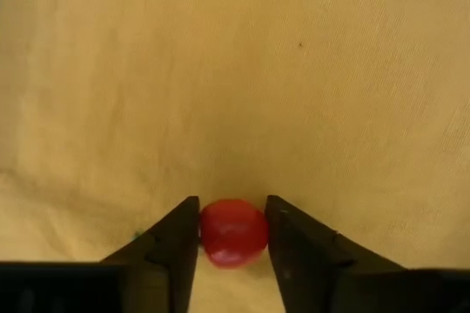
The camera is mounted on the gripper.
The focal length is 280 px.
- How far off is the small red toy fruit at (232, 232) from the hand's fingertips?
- 1.4 centimeters
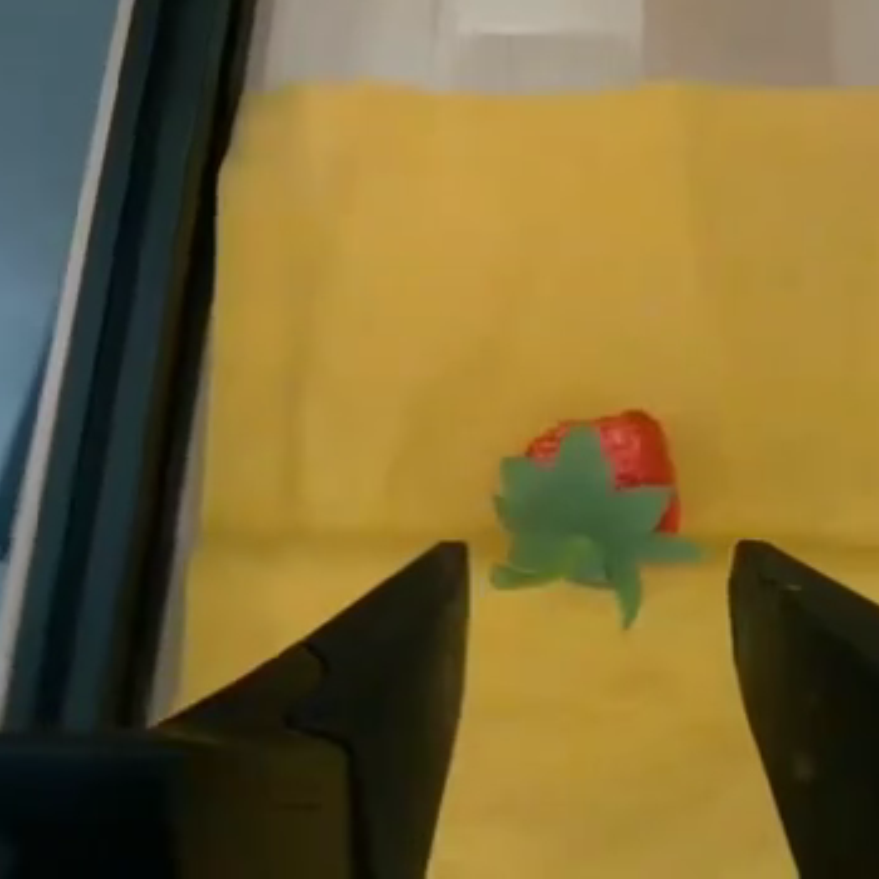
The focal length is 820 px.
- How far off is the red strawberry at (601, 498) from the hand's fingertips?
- 4.4 centimeters
